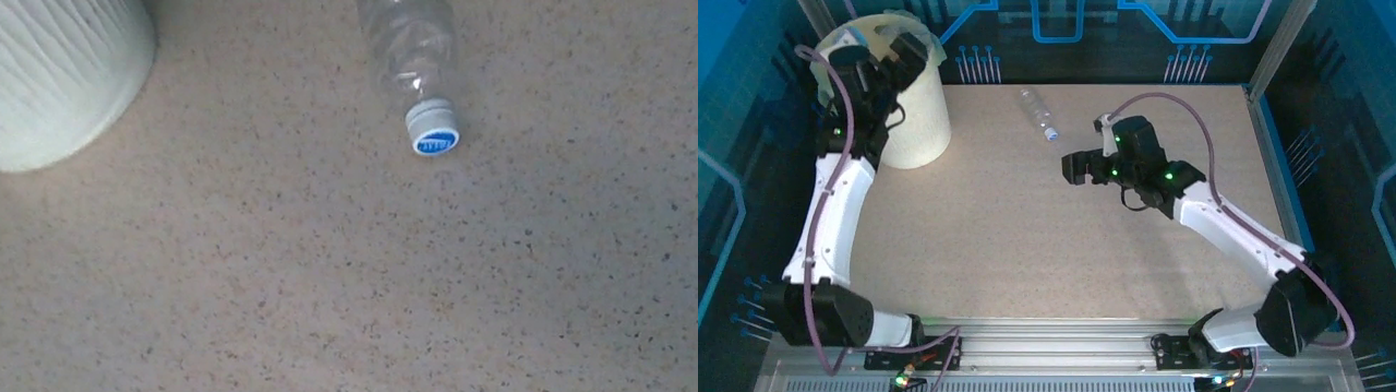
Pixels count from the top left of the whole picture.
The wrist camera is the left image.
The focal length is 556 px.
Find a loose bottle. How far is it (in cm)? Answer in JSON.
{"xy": [408, 20], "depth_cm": 35.1}
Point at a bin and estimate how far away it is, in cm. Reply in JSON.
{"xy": [0, 50], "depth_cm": 40.1}
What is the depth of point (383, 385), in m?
0.319
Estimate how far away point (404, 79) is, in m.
0.353
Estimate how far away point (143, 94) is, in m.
0.497
